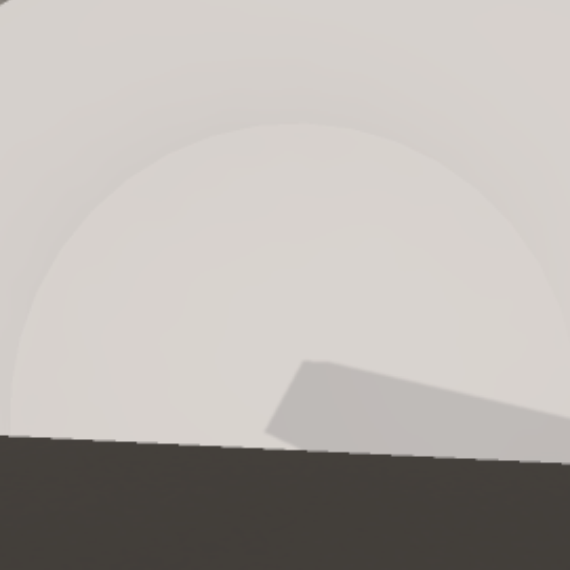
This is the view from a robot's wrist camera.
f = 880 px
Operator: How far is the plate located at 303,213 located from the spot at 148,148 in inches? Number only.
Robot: 1.4
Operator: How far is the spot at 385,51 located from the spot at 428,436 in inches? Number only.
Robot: 3.2
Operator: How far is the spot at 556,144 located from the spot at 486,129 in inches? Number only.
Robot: 0.6
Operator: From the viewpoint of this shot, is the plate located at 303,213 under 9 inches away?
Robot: yep
